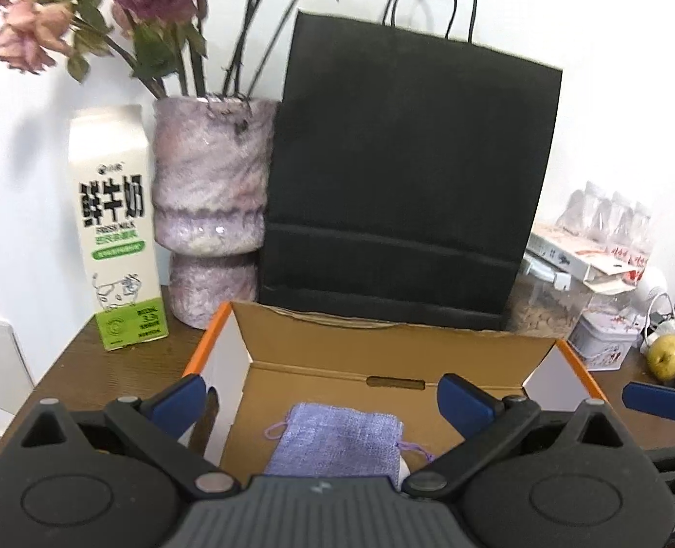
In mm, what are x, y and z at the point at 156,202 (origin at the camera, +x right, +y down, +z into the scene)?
(-167, -68, 305)

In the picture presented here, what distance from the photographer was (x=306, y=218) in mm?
330

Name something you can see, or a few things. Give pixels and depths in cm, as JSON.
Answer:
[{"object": "lilac woven drawstring pouch", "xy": [337, 438], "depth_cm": 24.8}, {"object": "open orange-edged cardboard box", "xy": [393, 348], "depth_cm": 32.1}, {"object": "mottled purple ceramic vase", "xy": [211, 198], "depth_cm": 29.7}]

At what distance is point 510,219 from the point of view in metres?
0.317

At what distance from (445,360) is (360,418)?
0.353 ft

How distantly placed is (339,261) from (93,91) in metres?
0.393

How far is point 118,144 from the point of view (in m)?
0.251

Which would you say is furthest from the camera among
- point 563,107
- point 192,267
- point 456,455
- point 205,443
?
point 563,107

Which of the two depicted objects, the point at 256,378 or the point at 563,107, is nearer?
the point at 256,378

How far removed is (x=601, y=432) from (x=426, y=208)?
0.273 meters

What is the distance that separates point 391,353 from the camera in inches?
12.77

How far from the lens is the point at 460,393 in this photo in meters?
0.119

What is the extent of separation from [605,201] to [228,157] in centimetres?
51.0

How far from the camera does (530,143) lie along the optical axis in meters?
0.283

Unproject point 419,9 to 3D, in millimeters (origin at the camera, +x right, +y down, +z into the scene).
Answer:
(98, -307, 332)

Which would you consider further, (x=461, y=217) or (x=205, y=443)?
(x=461, y=217)

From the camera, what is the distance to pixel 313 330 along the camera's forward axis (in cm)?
31.5

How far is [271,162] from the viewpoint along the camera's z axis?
0.310m
